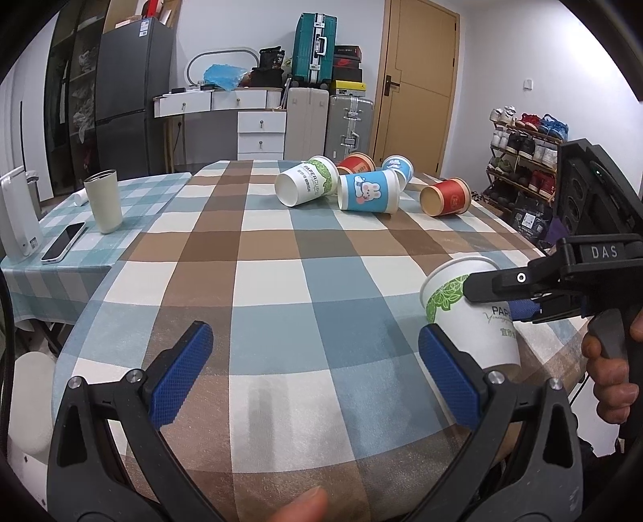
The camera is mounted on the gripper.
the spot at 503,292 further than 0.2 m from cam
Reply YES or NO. NO.
